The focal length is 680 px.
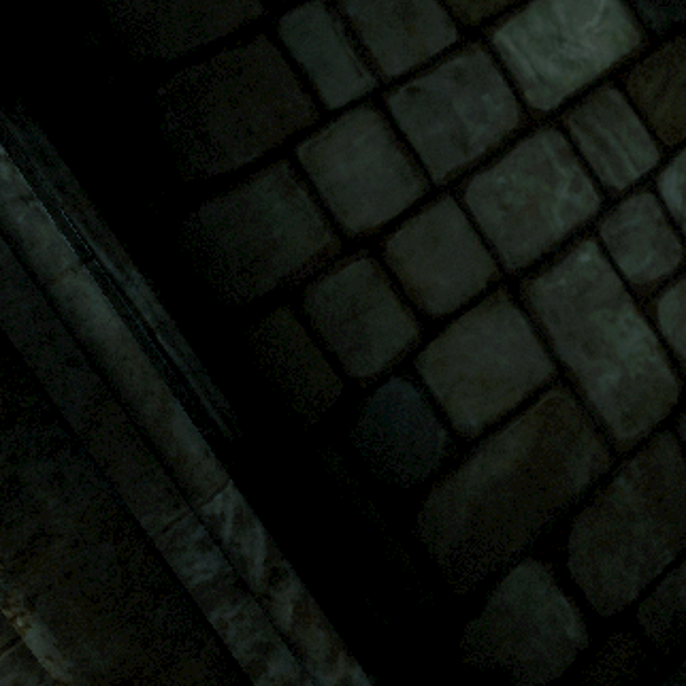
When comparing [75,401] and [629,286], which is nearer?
[75,401]

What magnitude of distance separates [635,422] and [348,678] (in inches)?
53.8

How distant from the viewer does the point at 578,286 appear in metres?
2.24

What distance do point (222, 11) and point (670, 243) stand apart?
1.69 metres

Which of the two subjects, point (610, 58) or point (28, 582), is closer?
point (28, 582)

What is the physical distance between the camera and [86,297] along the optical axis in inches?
50.3

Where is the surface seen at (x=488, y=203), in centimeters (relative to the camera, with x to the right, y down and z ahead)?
(48, -46, 215)

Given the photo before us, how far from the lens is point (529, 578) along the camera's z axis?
2222 millimetres

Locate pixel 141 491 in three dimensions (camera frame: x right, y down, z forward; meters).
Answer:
(-0.37, 0.27, 1.35)

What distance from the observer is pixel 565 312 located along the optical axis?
2.23 m

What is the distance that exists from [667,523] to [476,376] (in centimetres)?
86

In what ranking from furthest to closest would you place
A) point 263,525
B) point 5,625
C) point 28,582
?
point 263,525, point 5,625, point 28,582

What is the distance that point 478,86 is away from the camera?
83.5 inches

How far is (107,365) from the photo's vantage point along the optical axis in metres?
1.29

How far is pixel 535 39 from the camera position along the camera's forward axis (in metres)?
2.16

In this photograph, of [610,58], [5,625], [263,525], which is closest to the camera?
[5,625]

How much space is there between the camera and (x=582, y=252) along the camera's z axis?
2240 millimetres

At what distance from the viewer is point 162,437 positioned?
1.32m

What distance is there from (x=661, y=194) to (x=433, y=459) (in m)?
1.23

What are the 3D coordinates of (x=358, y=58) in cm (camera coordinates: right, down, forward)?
(5, -89, 202)

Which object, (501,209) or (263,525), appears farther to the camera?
(501,209)

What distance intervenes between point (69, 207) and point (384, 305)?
3.14ft

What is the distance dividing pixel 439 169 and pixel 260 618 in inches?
53.8
